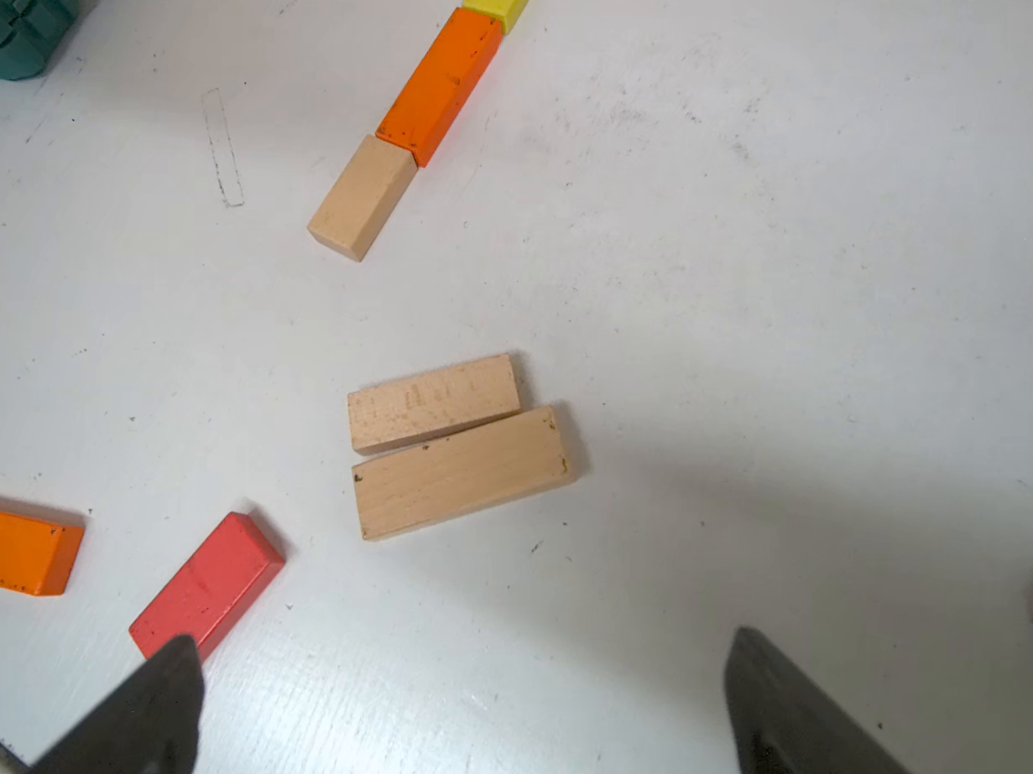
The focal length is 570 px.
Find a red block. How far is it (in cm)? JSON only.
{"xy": [204, 600], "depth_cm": 23.7}
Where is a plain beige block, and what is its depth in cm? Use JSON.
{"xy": [495, 464], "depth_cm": 23.3}
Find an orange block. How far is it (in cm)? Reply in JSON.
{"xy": [439, 87], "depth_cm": 31.1}
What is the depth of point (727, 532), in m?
0.221
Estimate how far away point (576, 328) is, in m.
0.262
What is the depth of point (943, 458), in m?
0.215
